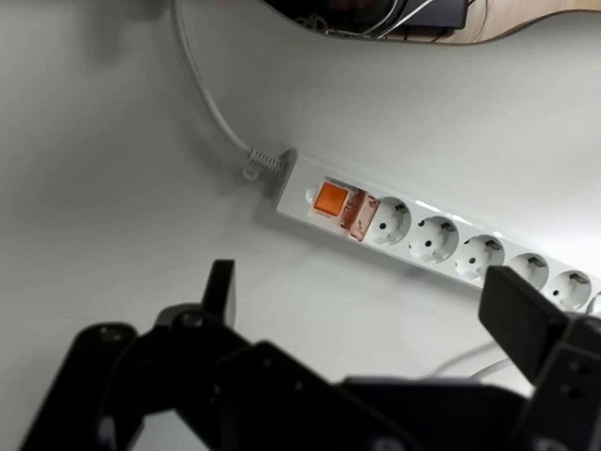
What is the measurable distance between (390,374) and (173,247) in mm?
234

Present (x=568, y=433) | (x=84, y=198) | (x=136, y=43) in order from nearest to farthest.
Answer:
(x=568, y=433), (x=136, y=43), (x=84, y=198)

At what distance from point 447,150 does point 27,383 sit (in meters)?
0.419

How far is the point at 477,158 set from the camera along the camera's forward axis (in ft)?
1.279

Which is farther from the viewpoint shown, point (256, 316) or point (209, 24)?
point (256, 316)

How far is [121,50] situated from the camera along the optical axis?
33.5cm

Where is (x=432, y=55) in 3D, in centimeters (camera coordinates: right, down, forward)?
(10.1, -13.2, 36.2)

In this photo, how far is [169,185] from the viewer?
0.367 metres

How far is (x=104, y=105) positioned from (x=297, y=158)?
15.4cm

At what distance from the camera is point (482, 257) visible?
0.380 metres

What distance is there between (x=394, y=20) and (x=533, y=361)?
0.948ft

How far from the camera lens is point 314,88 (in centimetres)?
35.9

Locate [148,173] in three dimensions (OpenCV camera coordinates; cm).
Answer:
(-12.2, -4.2, 36.2)

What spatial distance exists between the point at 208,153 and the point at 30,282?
186mm

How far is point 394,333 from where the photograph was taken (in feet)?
1.400

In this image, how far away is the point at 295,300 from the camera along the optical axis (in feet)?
1.335

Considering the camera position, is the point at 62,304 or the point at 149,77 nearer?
the point at 149,77

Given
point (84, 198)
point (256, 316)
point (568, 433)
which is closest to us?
point (568, 433)

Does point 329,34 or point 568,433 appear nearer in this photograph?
point 568,433

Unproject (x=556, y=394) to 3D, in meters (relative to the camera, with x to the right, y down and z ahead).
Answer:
(0.047, 0.031, 0.087)

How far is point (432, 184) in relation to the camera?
0.391 m

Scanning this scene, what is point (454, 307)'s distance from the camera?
1.398ft

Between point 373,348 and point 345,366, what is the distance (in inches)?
1.23
